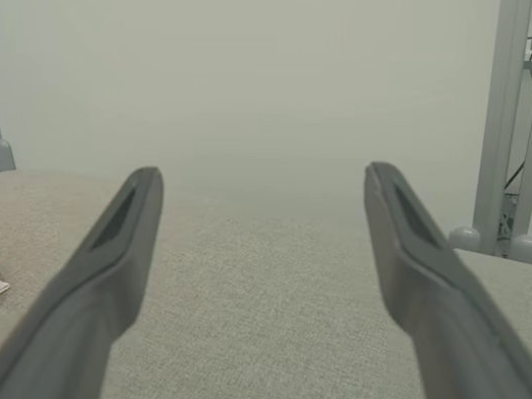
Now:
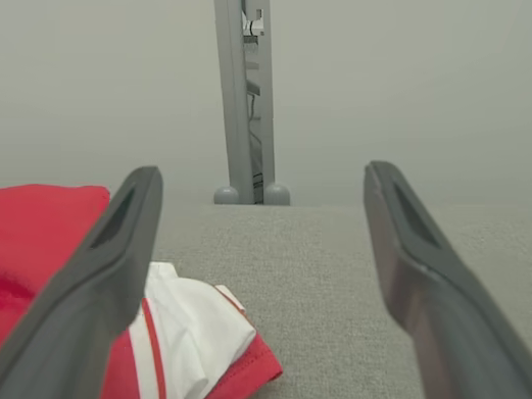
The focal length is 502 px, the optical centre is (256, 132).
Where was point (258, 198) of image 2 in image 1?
[504, 249]
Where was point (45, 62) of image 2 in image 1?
[301, 70]
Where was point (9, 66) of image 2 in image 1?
[267, 70]
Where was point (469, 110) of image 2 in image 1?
out of view
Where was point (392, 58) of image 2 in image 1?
out of view
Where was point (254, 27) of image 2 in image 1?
out of view
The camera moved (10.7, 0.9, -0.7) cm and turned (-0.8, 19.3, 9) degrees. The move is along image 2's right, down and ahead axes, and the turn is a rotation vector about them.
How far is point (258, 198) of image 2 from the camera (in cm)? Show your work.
Same point in image 1: (504, 249)
Lens distortion: small
With the camera's turn undone = (504, 249) rotated by (0.8, -19.3, -9) degrees = (330, 207)
Parallax in x = 330 - 258 = 72 px
Pixels from centre = 330 - 256 = 74 px
Depth = (focal length * move right - pixels from centre * move ahead) / parallax = (502 * 10.7 - 74 * (-0.7)) / 72 = (5371.4 - (-51.8)) / 72 = 5423.2 / 72 = 75.3 cm
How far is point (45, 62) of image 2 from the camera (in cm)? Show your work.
Same point in image 1: (301, 70)
Lens distortion: small
With the camera's turn undone = (301, 70) rotated by (0.8, -19.3, -9) degrees = (118, 68)
Parallax in x = 118 - 45 = 73 px
Pixels from centre = 118 - 256 = -138 px
Depth = (focal length * move right - pixels from centre * move ahead) / parallax = (502 * 10.7 - (-138) * (-0.7)) / 73 = (5371.4 - 96.6) / 73 = 5274.8 / 73 = 72.3 cm
